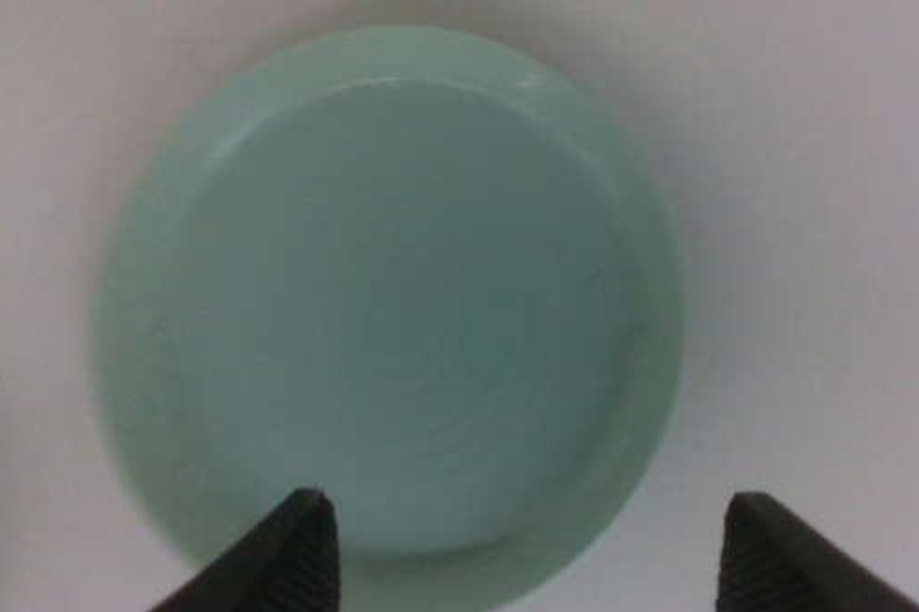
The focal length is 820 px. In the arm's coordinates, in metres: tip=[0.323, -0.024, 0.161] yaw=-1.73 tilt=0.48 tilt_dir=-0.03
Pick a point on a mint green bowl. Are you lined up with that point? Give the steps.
Mint green bowl: at (388, 311)
Spot straight below the gripper: (538, 490)
Gap right in the picture ≈ -0.050 m
Gap up in the picture ≈ 0.059 m
Picture right, in the arm's axes = (cos(yaw), sin(yaw)) = (cos(-1.73), sin(-1.73)) = (-0.159, -0.987)
Picture up, in the arm's axes = (-sin(yaw), cos(yaw)) = (0.987, -0.159)
Move = gap right × picture right + gap up × picture up = -0.050 × (-0.159, -0.987) + 0.059 × (0.987, -0.159) = (0.066, 0.040) m
Goal = tip + move = (0.323, -0.024) + (0.066, 0.040) = (0.389, 0.016) m
Length of the move = √(0.066² + 0.040²) = 0.077 m
Lined up (within 0.02 m)? 0.077 ≥ 0.02, so no
